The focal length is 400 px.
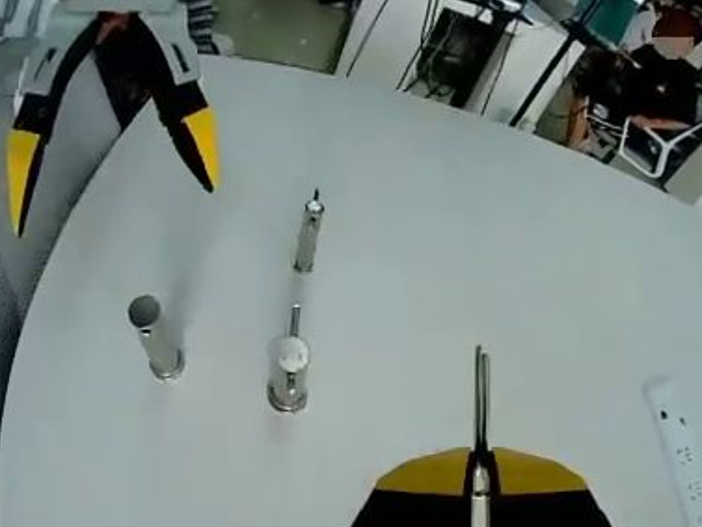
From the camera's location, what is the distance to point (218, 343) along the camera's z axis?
25.6 cm

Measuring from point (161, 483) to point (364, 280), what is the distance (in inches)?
8.44

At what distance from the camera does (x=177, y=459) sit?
0.202 metres

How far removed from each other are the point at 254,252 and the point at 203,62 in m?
0.346

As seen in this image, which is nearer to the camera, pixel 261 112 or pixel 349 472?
pixel 349 472

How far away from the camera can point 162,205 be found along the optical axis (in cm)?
31.6

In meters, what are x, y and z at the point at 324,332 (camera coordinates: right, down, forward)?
(-0.020, 0.048, 0.280)

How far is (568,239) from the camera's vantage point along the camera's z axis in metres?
0.424

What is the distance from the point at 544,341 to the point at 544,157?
1.150ft

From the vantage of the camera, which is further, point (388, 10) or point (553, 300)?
point (388, 10)

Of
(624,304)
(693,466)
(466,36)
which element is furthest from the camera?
(466,36)

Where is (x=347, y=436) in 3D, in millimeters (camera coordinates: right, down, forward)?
(-7, 109, 235)

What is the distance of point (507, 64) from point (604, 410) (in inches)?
77.17

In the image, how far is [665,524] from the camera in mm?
208

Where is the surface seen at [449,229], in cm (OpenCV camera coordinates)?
(9.6, -3.3, 37.8)

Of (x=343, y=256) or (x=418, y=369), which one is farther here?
(x=343, y=256)

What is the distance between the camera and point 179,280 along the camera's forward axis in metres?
0.278

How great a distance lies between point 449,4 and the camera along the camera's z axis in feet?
4.983

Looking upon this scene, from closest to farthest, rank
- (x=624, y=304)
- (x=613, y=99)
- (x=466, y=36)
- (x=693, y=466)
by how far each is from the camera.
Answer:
(x=693, y=466), (x=624, y=304), (x=613, y=99), (x=466, y=36)

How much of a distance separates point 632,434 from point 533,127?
6.816 feet

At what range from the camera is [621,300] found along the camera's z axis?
0.378 metres

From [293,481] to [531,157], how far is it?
1.726 ft

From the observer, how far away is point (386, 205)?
37.8 cm
